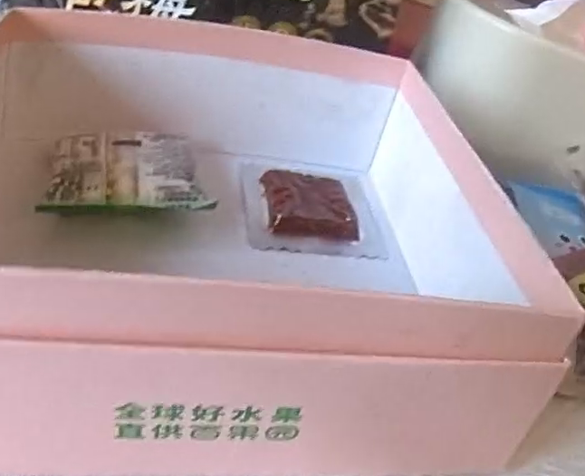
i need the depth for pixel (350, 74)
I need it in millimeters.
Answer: 318 mm
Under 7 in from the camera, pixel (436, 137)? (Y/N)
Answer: N
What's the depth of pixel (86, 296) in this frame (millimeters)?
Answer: 140 mm
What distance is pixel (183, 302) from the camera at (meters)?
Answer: 0.144 m
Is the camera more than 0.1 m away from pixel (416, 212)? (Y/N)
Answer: Y
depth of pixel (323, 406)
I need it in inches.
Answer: 6.6 in
